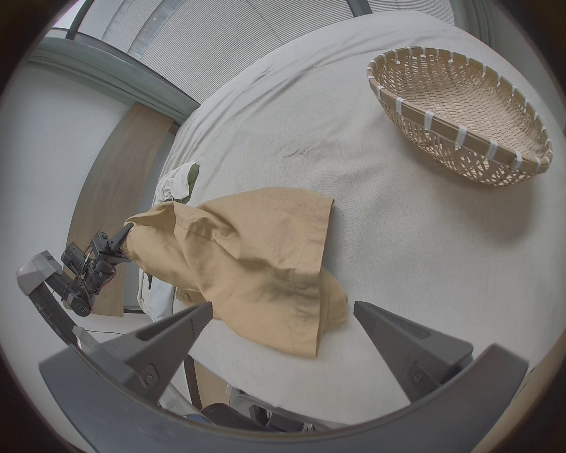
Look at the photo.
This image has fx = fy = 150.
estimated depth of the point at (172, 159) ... 76.1 cm
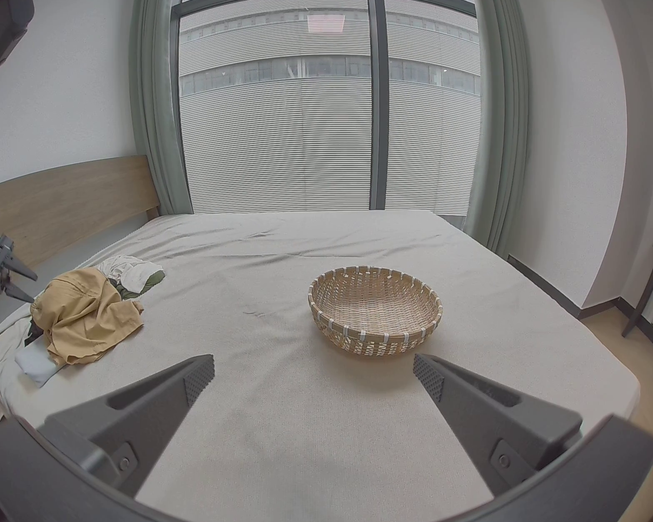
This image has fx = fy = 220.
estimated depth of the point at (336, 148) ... 134.4 cm
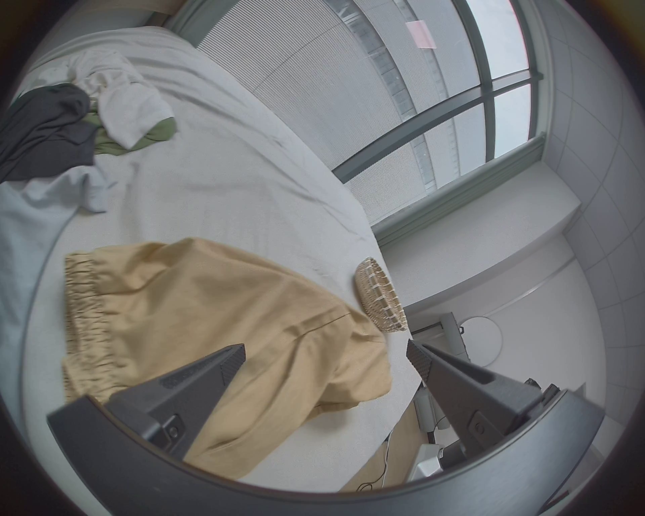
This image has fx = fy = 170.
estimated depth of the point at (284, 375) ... 12.2 cm
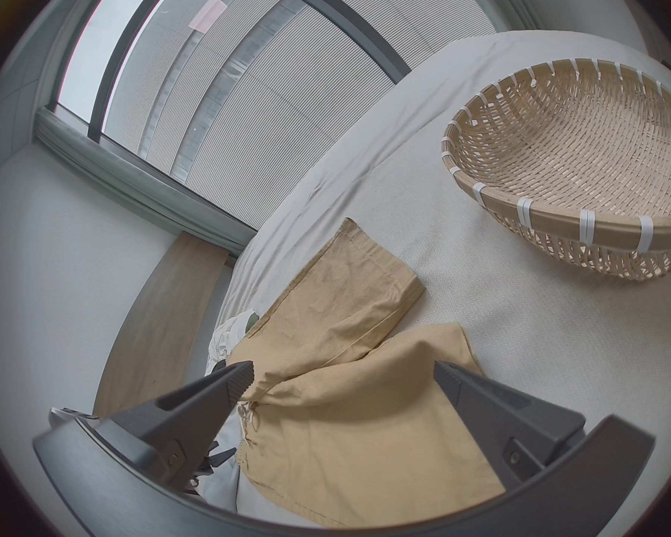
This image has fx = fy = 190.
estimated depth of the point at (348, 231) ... 35.1 cm
